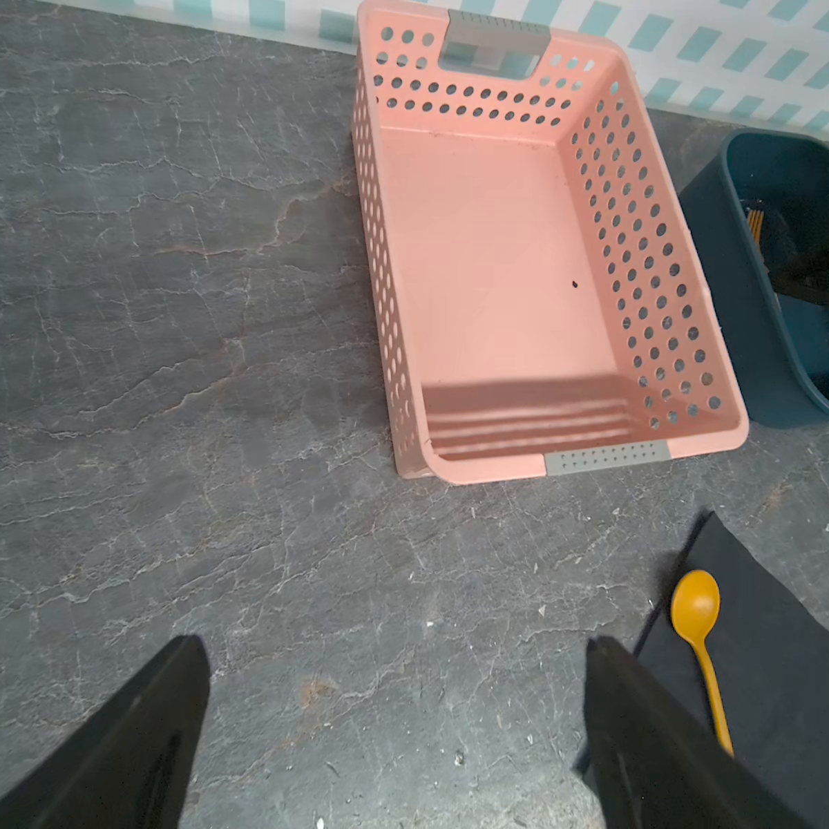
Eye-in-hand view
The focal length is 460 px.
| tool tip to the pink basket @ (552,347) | 30.5 cm |
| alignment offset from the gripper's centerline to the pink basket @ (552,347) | right 12.8 cm, down 3.8 cm |
